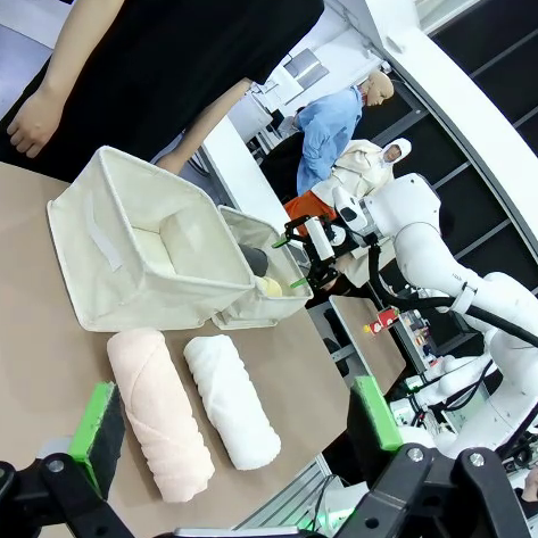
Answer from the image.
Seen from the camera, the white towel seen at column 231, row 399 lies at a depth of 579 millimeters.
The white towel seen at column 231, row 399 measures 83 millimeters across.
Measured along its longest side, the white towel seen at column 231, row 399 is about 215 millimeters.
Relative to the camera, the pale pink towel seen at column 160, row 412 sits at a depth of 453 millimeters.
